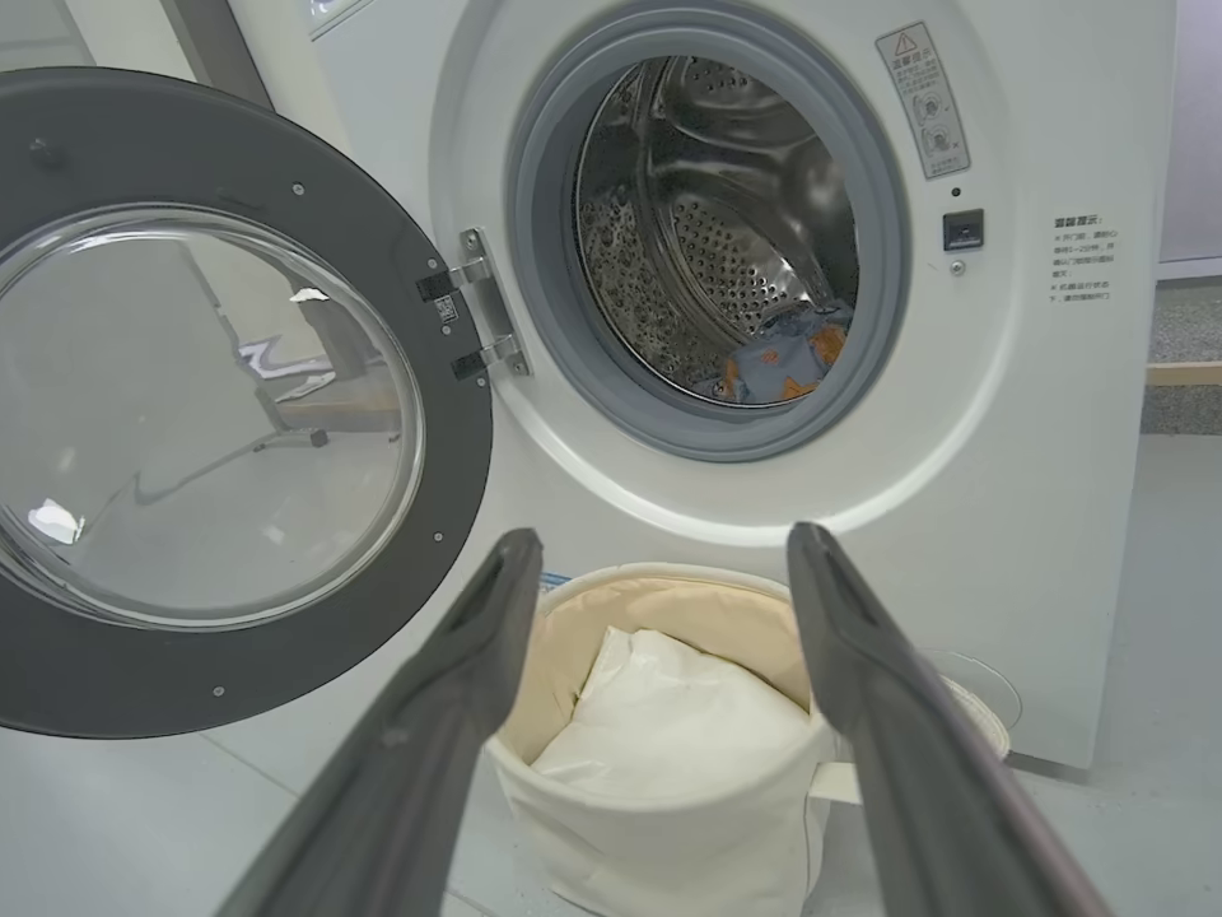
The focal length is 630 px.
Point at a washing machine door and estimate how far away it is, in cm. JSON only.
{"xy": [452, 510], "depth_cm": 59.1}
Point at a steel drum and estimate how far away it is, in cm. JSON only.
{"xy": [718, 215], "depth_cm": 82.4}
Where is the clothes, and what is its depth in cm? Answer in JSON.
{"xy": [788, 364], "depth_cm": 64.8}
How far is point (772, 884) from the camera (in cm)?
42.2
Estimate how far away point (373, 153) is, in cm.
55.4
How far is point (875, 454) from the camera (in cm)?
48.5
